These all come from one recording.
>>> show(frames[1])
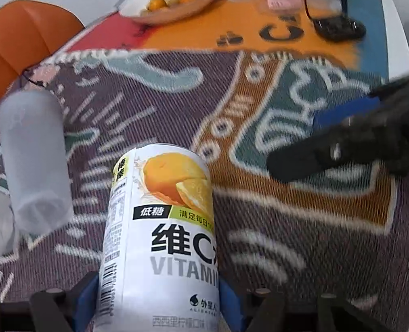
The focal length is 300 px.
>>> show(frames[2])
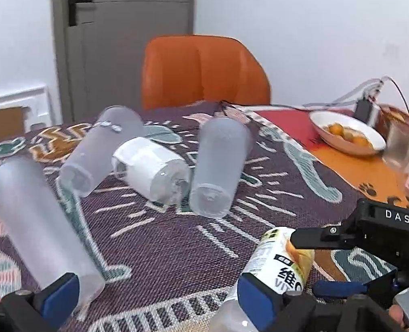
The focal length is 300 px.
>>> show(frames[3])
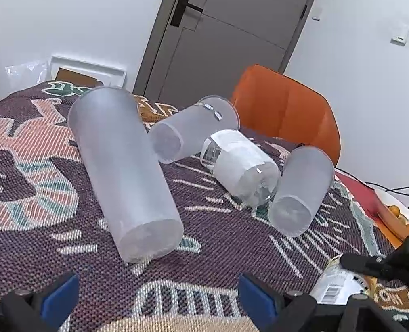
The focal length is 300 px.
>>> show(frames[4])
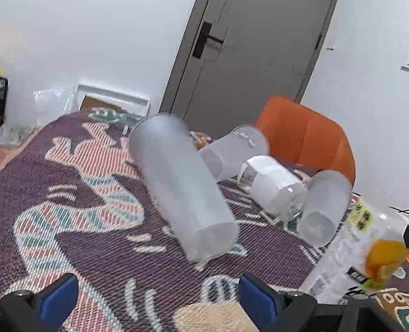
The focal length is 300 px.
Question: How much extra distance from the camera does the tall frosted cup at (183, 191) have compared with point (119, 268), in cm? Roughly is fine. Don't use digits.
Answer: Seven centimetres

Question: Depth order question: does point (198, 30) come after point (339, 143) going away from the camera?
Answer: Yes

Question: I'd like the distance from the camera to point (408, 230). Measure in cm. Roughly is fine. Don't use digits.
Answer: Fifteen centimetres

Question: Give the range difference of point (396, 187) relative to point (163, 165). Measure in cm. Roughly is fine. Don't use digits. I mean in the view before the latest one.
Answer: Sixty centimetres

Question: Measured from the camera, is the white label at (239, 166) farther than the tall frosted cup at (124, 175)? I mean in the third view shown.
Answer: Yes

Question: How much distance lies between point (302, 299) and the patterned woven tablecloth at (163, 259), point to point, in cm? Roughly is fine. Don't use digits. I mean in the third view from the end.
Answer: Twenty-four centimetres

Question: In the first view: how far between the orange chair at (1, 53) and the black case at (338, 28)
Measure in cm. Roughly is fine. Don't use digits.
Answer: Eighty-two centimetres

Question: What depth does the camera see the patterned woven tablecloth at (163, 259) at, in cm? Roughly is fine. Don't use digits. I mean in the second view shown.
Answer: Thirty-one centimetres

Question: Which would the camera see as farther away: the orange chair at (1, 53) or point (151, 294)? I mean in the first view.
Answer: The orange chair at (1, 53)

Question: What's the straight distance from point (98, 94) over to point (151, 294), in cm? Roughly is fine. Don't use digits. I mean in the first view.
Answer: Thirty-three centimetres

